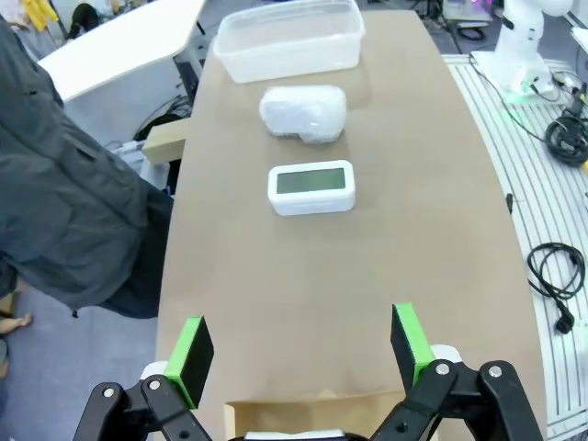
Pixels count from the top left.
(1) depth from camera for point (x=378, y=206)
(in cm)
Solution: 53.4 cm
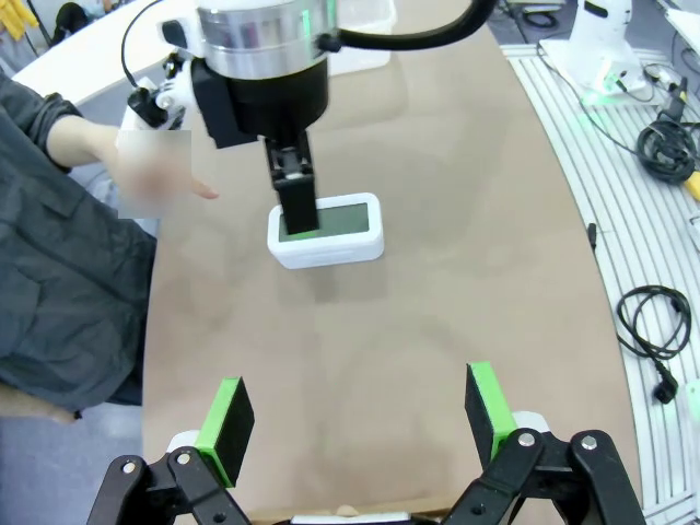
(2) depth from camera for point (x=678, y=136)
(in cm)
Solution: 60.7 cm
